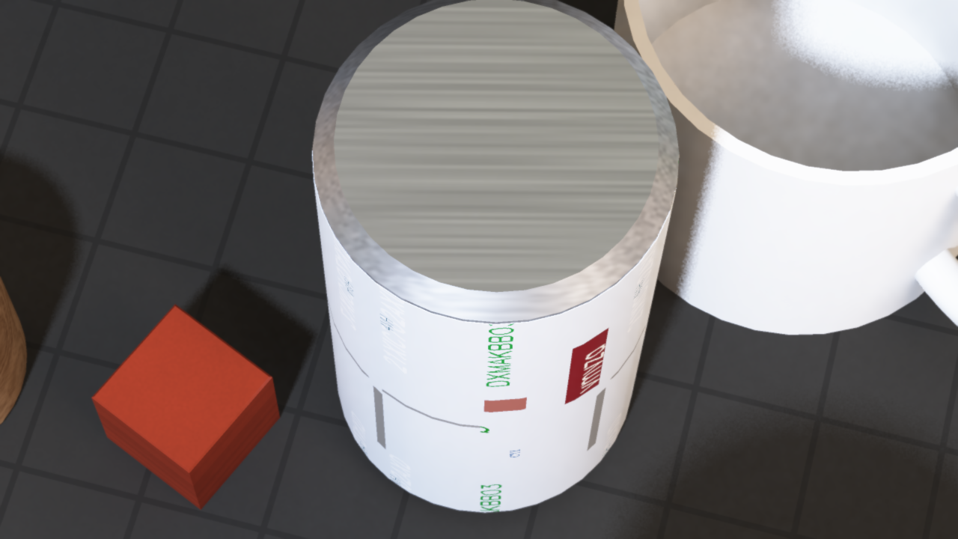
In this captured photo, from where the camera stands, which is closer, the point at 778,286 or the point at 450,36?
the point at 450,36

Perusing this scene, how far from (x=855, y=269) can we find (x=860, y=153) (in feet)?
0.18

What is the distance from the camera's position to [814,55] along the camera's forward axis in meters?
0.57

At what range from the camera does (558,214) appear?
42.5 cm

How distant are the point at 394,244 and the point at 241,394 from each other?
101 mm

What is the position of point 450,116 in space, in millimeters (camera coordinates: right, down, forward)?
(-5, -27, 432)

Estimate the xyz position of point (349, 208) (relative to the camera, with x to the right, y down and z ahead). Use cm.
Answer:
(-2.3, -1.1, 42.5)

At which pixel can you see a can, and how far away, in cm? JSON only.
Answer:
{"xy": [491, 244], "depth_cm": 42.3}

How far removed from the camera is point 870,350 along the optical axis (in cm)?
54.7

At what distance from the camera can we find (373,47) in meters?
0.44

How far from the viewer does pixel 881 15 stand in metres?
0.57

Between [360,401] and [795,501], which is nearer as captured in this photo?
[360,401]

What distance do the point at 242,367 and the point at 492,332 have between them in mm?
104

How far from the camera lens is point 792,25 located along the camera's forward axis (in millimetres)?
574

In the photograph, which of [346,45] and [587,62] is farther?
[346,45]

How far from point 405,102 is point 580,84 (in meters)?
0.03

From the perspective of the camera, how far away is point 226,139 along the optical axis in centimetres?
56.5

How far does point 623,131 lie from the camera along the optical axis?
1.416ft
